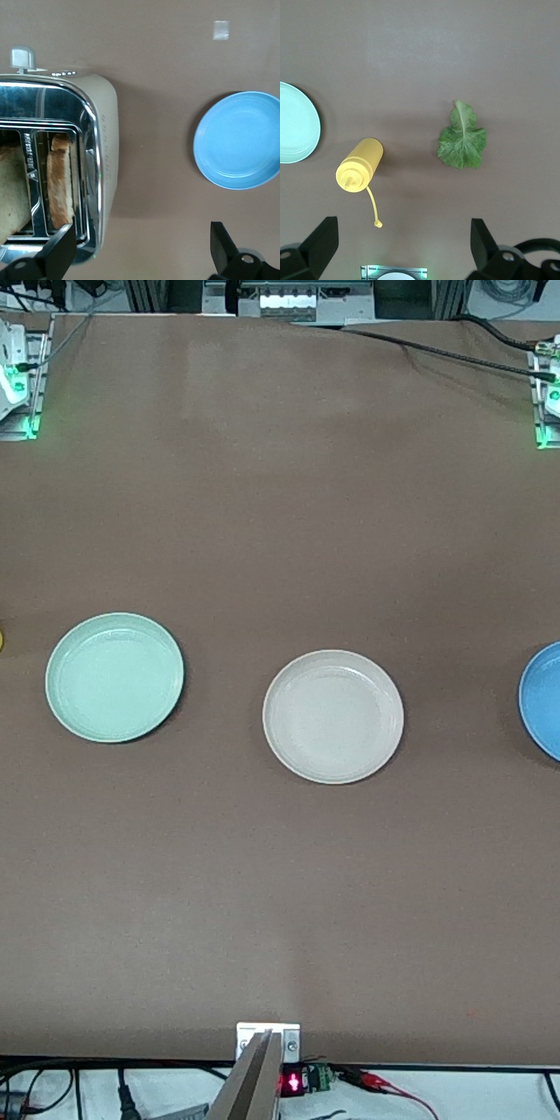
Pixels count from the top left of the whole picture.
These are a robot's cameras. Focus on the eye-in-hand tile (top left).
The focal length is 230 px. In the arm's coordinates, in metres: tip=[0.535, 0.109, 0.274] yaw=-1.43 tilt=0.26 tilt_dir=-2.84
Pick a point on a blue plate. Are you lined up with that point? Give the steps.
Blue plate: at (245, 140)
Going straight down, the gripper lands at: (147, 124)
Error right in the picture ≈ 0.191 m
Error up in the picture ≈ -0.036 m
Picture right, in the arm's axes = (cos(yaw), sin(yaw)) = (cos(-1.43), sin(-1.43)) = (0.140, -0.990)
Picture up, in the arm's axes = (-sin(yaw), cos(yaw)) = (0.990, 0.140)
Move = error right * picture right + error up * picture up = 0.191 * (0.140, -0.990) + (-0.036) * (0.990, 0.140) = (-0.009, -0.194) m
Target = tip + move = (0.535, 0.109) + (-0.009, -0.194) = (0.526, -0.085) m
Length of the move = sqrt((-0.009)^2 + (-0.194)^2) = 0.194 m
Lined up (within 0.02 m)? 0.194 >= 0.02, so no
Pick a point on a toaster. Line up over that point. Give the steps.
Toaster: at (101, 169)
Going straight down, the gripper lands at: (147, 124)
Error right in the picture ≈ -0.052 m
Error up in the picture ≈ -0.005 m
Picture right, in the arm's axes = (cos(yaw), sin(yaw)) = (cos(-1.43), sin(-1.43)) = (0.140, -0.990)
Picture up, in the arm's axes = (-sin(yaw), cos(yaw)) = (0.990, 0.140)
Move = error right * picture right + error up * picture up = -0.052 * (0.140, -0.990) + (-0.005) * (0.990, 0.140) = (-0.012, 0.051) m
Target = tip + move = (0.535, 0.109) + (-0.012, 0.051) = (0.523, 0.160) m
Length of the move = sqrt((-0.012)^2 + 0.051^2) = 0.052 m
Lined up before moving (within 0.02 m)? 0.052 >= 0.02, so no
